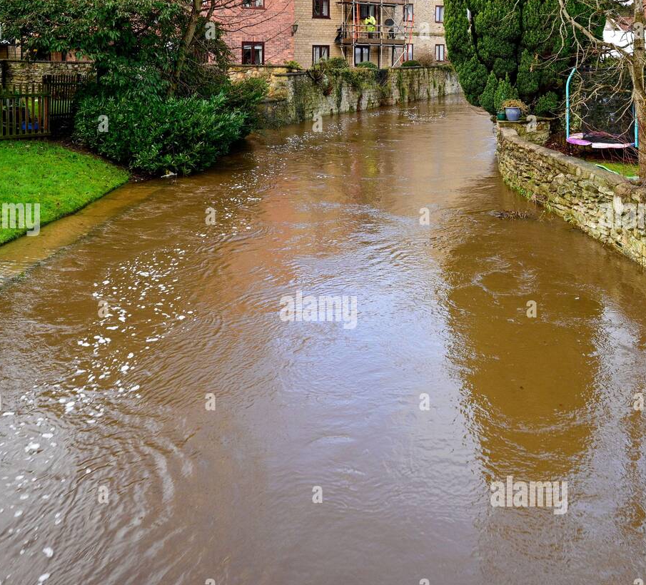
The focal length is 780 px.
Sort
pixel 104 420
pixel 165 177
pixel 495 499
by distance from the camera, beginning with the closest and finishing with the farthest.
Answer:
1. pixel 495 499
2. pixel 104 420
3. pixel 165 177

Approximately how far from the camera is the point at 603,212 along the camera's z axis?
11.9 metres

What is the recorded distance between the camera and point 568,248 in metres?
11.8

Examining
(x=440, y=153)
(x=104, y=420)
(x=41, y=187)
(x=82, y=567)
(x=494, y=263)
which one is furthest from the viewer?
(x=440, y=153)

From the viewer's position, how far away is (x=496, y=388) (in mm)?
6832

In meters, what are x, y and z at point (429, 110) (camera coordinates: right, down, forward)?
(5.72, -9.74, 42.71)

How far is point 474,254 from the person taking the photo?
37.8ft

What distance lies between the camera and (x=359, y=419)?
6.21 metres

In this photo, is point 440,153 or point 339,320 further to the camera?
point 440,153

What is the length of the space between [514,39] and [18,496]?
1855 centimetres

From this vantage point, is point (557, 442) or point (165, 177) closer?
point (557, 442)

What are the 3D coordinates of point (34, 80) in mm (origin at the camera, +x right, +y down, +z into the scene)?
(-9249, -6784, 25432)

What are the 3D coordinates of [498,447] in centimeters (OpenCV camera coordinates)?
(132, 116, 578)

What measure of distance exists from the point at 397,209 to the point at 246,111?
9.74m

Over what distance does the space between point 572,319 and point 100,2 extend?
13.9m

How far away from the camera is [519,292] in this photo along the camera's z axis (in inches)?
380

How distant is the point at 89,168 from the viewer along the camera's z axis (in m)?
16.9

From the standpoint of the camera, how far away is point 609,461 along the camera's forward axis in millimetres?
5581

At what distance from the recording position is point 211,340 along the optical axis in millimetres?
7974

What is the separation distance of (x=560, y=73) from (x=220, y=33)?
9732mm

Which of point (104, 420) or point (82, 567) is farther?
point (104, 420)

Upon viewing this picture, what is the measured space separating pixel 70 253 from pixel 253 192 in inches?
239

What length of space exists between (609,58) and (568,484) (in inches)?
638
